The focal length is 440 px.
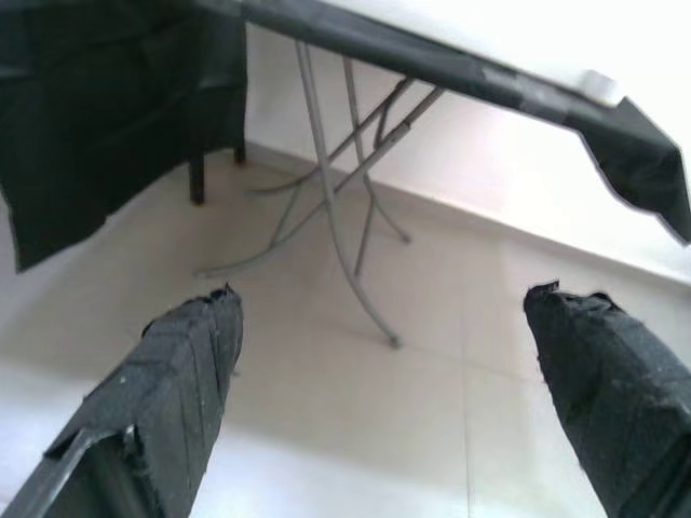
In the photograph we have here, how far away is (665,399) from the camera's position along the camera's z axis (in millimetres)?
62

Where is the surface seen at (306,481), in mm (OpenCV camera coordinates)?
(-81, 422, 814)

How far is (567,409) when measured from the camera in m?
0.084

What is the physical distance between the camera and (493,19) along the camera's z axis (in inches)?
22.95

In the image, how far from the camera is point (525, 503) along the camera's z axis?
2.950ft

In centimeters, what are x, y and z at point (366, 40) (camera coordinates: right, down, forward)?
(2.1, -25.6, 51.3)

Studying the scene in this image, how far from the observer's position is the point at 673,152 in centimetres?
51.8

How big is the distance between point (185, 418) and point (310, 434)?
0.874 metres

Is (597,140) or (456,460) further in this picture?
(456,460)

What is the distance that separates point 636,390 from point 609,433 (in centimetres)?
1.1

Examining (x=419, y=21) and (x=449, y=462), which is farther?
(x=449, y=462)

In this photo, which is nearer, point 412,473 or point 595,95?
point 595,95

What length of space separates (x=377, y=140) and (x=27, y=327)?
0.823 m

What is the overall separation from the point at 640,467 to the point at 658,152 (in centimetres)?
57.9

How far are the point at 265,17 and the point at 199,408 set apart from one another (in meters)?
0.531

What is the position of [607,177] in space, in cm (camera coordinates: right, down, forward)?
(39.6, -12.2, 66.6)

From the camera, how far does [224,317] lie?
3.59 inches

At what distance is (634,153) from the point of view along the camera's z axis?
53.0 cm

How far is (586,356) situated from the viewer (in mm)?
78

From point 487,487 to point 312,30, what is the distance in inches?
35.62

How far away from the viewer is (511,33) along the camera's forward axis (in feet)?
1.917
